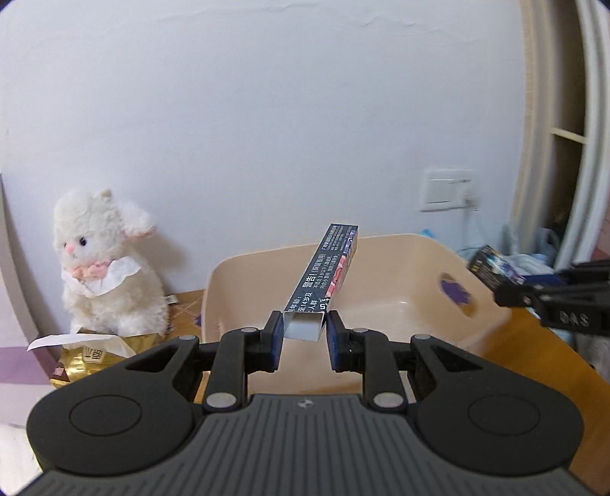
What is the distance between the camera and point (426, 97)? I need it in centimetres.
about 44.1 centimetres
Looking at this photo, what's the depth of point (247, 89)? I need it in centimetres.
about 35.7 centimetres
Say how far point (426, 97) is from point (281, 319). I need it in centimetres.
about 49.9 centimetres
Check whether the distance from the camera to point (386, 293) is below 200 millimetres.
no
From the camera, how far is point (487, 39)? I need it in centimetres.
about 40.6 centimetres
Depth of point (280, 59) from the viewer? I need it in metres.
about 0.349 metres
